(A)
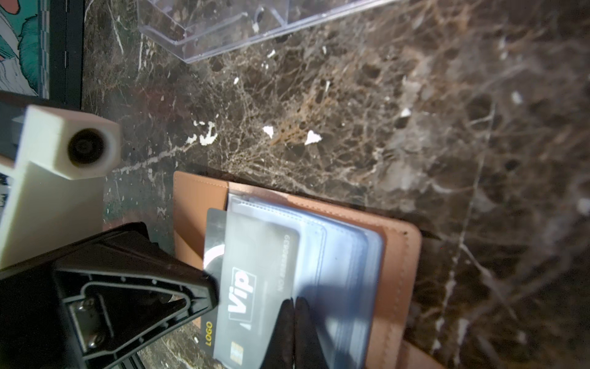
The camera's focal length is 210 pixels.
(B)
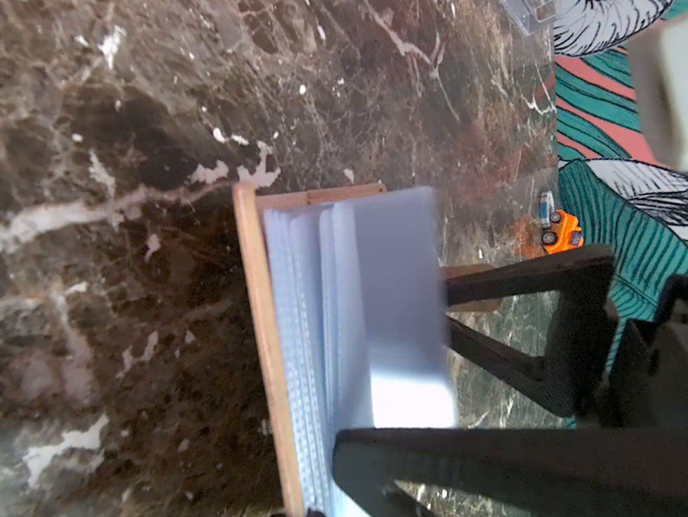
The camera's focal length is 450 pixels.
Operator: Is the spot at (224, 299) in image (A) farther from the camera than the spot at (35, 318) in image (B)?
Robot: yes
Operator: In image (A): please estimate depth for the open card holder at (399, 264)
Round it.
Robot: 3 inches
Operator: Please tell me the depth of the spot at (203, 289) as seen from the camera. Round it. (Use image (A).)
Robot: 4 inches
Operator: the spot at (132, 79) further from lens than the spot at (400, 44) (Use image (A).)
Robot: yes
